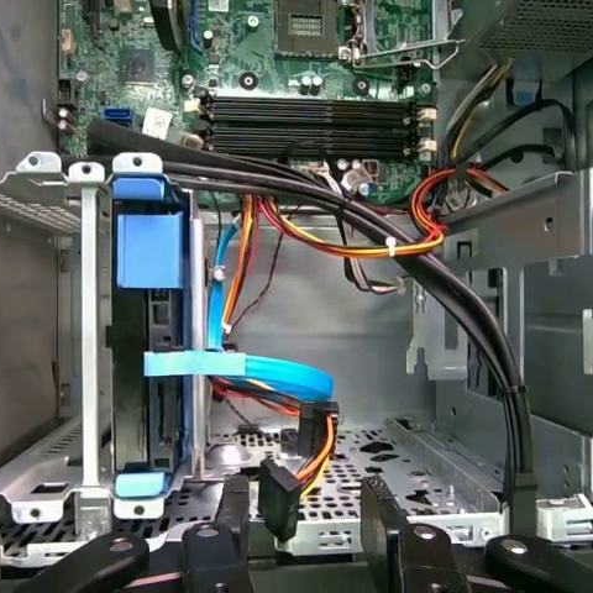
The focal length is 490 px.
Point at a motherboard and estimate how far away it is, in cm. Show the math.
Position in the image: (268, 79)
Opposite edges: (57, 101), (434, 101)
Apparent span = 434 - 57 = 377 px
True span ≈ 24.3 cm
Distance = focal length * true span / apparent span = 490 * 24.3 / 377 = 31.6 cm
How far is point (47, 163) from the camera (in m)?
0.171
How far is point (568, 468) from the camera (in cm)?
19.7
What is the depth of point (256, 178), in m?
0.250
